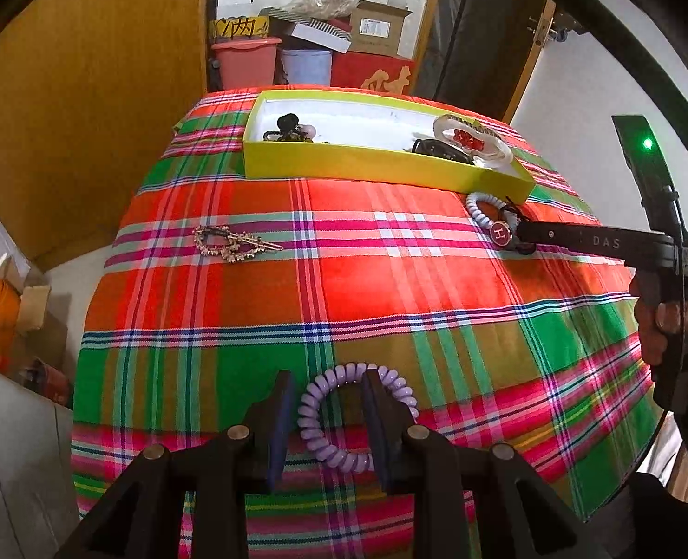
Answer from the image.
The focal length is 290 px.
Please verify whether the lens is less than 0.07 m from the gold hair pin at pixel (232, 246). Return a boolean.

False

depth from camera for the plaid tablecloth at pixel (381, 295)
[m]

The plaid tablecloth at pixel (381, 295) appears at a camera distance of 0.162 m.

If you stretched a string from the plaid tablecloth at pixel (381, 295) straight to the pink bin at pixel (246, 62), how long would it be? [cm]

The segment joining the plaid tablecloth at pixel (381, 295) and the pink bin at pixel (246, 62) has a length of 93.7 cm.

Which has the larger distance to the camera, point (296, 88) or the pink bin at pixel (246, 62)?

Of point (296, 88) and the pink bin at pixel (246, 62), the one sitting further away is the pink bin at pixel (246, 62).

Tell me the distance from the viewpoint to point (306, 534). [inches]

The estimated depth of point (306, 534) from the camera is 3.3 in.

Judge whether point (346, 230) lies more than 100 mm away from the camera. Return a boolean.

True

